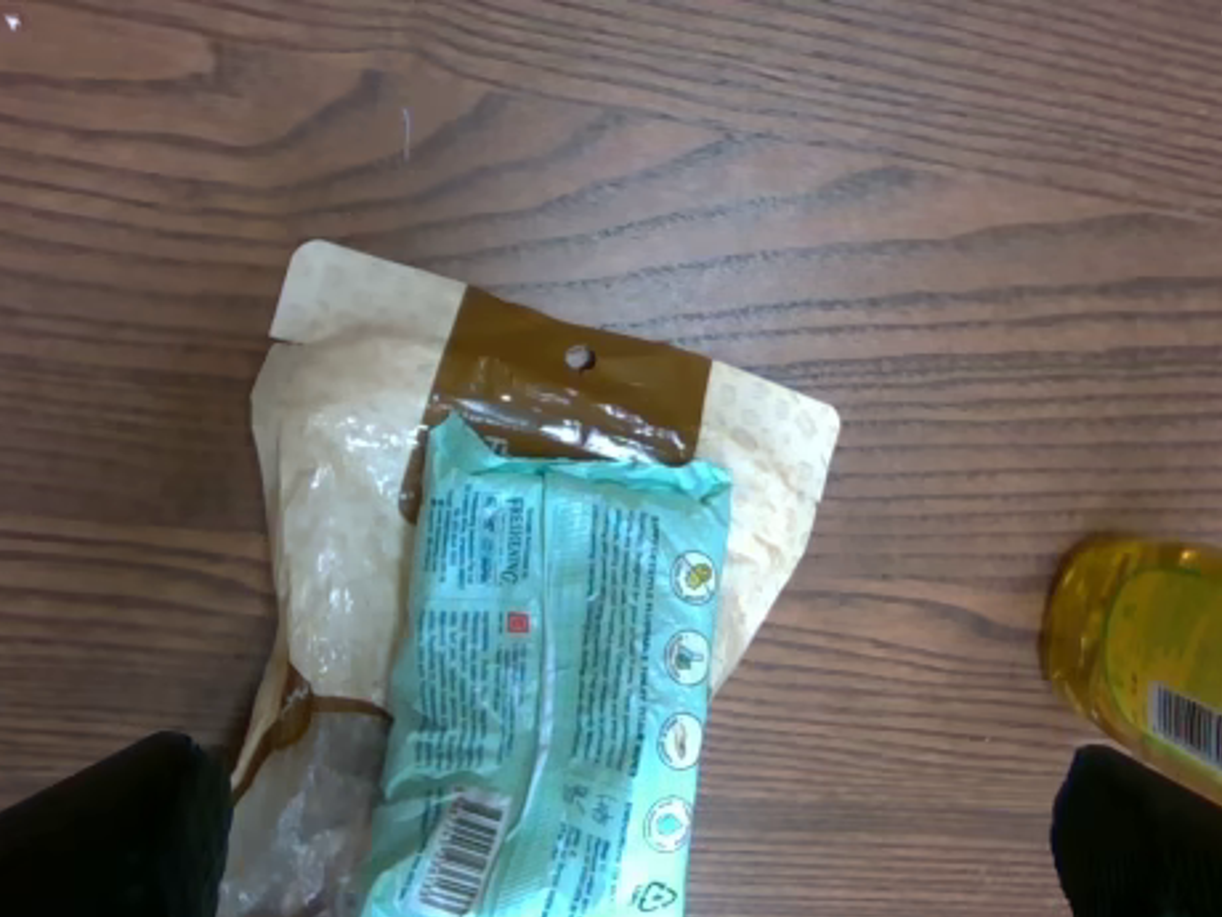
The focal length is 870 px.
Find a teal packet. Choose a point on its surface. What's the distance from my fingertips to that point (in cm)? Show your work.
Where the fingertips would meet: pixel (620, 786), depth ≈ 9.5 cm
Teal packet: pixel (564, 575), depth ≈ 20.0 cm
Ahead = object depth - fingertip depth = 20.0 - 9.5 = 10.5 cm
Right of the fingertips ≈ -1.4 cm
Down from the fingertips ≈ -1.2 cm
Distance = √(ahead² + right² + down²) = √(10.5² + (-1.4)² + (-1.2)²) = 10.7 cm
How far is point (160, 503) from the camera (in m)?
0.22
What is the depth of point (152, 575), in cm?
22.5
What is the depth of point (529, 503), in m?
0.20
